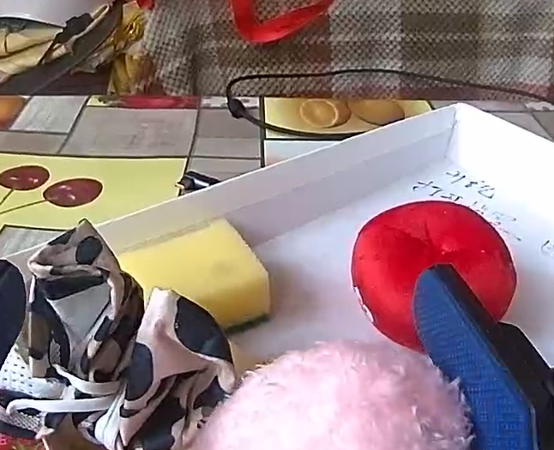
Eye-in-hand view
**What's the depth of the point at column 486, row 45 in this frame? Give it in m.**
From where the picture was taken, the point at column 486, row 45 is about 0.556 m away.

**For this image, determine the depth of the point at column 267, row 137. Give it in m.**
From the lens, the point at column 267, row 137 is about 0.404 m away.

**The point at column 335, row 387 — depth? Give it in m.**
From where the picture was taken, the point at column 335, row 387 is about 0.103 m away.

**Need the closer of the point at column 217, row 124 and the point at column 297, row 70 to the camera.**
Between the point at column 217, row 124 and the point at column 297, row 70, the one that comes first in depth is the point at column 217, row 124.

**What distance is the point at column 226, row 27 from the camera at? Give it in m.**
Relative to the camera, the point at column 226, row 27 sits at a depth of 0.548 m.

**What is the distance between the camera and the point at column 454, row 69? Give it in m.**
The depth at the point at column 454, row 69 is 0.568 m.

